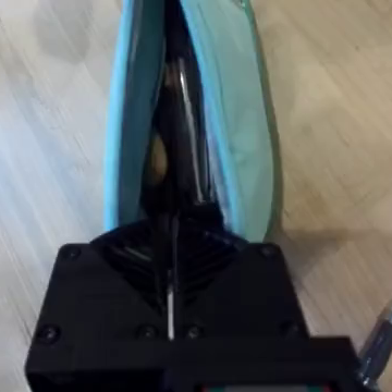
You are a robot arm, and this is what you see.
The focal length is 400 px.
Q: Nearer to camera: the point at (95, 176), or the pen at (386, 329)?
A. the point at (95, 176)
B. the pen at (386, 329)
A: B
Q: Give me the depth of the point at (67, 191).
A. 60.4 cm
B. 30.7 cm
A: B
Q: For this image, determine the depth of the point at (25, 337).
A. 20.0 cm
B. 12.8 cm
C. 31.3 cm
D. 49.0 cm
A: C
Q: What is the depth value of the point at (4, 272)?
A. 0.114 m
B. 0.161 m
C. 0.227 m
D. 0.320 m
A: D
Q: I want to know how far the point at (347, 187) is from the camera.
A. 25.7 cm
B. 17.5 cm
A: A
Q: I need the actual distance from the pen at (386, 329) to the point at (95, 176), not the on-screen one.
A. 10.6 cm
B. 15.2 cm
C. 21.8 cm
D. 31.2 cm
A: C
